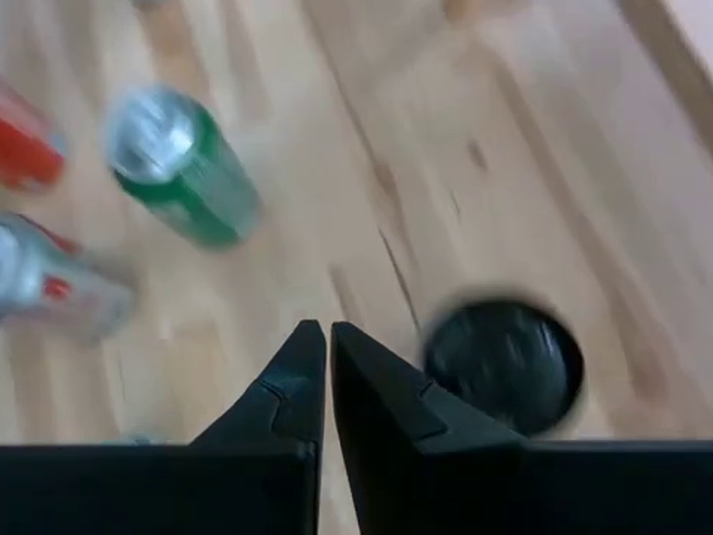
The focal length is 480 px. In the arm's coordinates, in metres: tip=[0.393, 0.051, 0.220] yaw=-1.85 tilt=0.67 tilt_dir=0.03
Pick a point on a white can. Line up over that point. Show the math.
White can: pixel (11, 272)
Going straight down, the gripper lands at: (384, 379)
Error right in the image ≈ -0.184 m
Error up in the image ≈ 0.049 m
Image right, in the arm's axes = (cos(yaw), sin(yaw)) = (cos(-1.85), sin(-1.85)) = (-0.276, -0.961)
Image up, in the arm's axes = (-sin(yaw), cos(yaw)) = (0.961, -0.276)
Move = error right × image right + error up × image up = -0.184 × (-0.276, -0.961) + 0.049 × (0.961, -0.276) = (0.098, 0.163) m
Goal = tip + move = (0.393, 0.051) + (0.098, 0.163) = (0.491, 0.214) m
Distance to move = √(0.098² + 0.163²) = 0.190 m
Lined up to begin with (within 0.02 m)? 0.190 ≥ 0.02, so no
